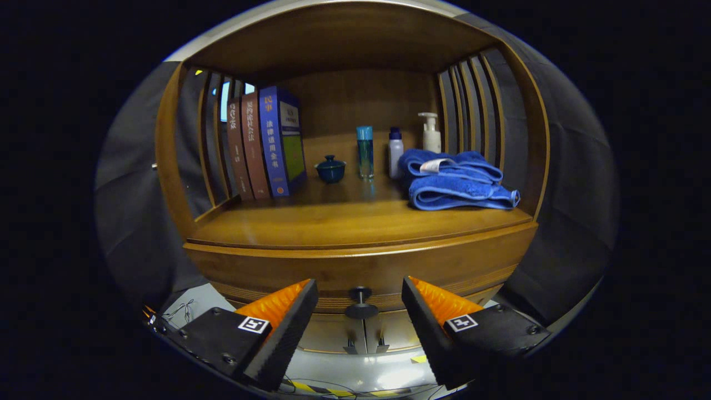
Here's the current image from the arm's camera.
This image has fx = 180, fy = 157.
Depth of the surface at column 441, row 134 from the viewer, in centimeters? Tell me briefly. About 43.1 centimetres from the camera.
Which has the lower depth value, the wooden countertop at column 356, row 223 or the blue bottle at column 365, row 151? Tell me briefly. Should be the wooden countertop.
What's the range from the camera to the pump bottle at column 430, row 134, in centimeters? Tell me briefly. About 37.7 centimetres.
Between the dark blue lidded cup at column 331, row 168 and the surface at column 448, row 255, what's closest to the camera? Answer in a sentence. The surface at column 448, row 255 is in front.
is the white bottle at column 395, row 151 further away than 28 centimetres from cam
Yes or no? Yes
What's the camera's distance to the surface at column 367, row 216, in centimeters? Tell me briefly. About 23.6 centimetres.
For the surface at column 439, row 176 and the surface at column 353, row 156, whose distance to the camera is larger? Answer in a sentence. That would be the surface at column 353, row 156.
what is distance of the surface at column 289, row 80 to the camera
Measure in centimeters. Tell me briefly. Depth: 37.1 centimetres.
